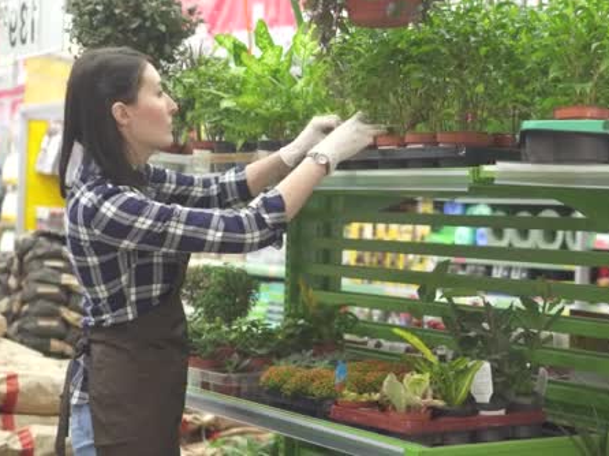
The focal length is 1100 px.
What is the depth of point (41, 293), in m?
6.695
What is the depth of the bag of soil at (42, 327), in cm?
665.2
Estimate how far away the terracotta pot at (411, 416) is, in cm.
227.1
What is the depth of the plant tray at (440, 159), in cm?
239.6
